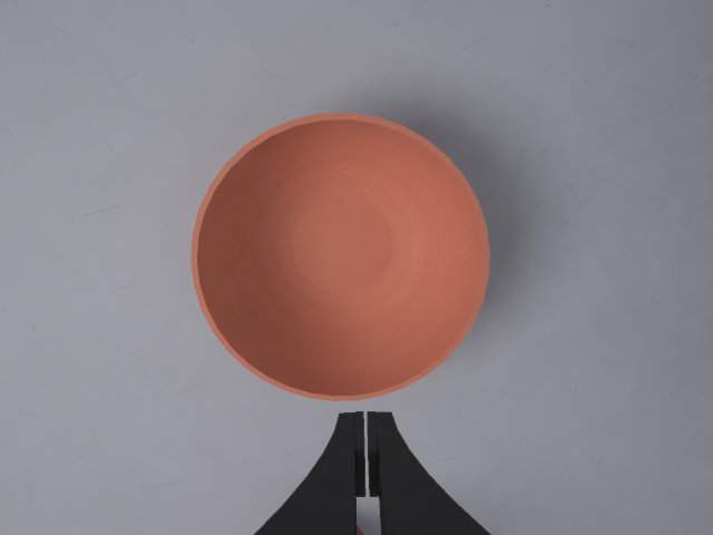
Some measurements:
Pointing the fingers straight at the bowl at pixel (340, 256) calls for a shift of 11 millimeters left and 3 millimeters up.
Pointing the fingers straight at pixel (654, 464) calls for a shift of 197 millimeters right and 142 millimeters down.
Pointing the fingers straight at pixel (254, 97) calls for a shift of 57 millimeters left and 90 millimeters up.
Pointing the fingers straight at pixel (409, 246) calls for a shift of 28 millimeters right and 9 millimeters up.
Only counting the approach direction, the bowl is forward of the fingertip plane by 163 millimeters.
